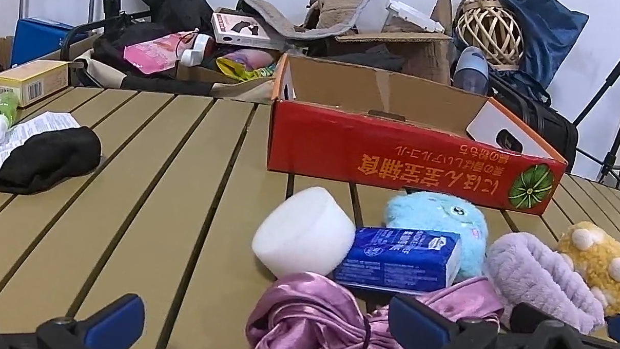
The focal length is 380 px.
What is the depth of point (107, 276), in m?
0.230
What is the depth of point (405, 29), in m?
0.655
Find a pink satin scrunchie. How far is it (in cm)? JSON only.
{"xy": [311, 337], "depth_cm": 16.8}
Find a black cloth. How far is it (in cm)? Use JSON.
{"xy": [54, 157], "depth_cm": 30.6}
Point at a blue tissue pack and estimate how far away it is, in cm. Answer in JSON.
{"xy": [385, 258], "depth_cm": 21.9}
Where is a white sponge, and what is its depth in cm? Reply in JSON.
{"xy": [308, 233], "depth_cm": 22.0}
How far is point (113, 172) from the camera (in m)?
0.340
